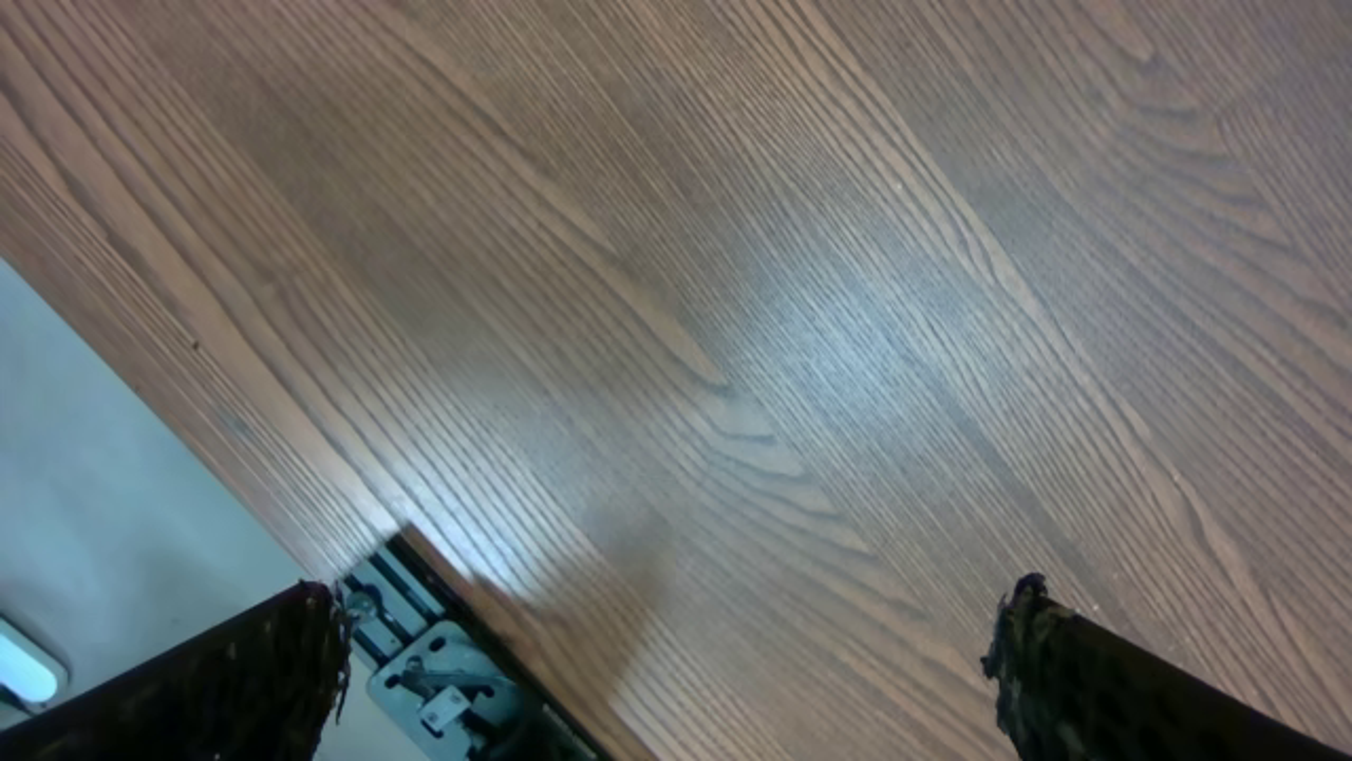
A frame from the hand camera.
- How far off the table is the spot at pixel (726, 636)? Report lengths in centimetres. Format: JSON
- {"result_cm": 0.0}
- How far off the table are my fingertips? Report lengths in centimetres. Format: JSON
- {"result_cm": 29.4}
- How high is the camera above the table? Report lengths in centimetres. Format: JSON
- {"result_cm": 38.3}
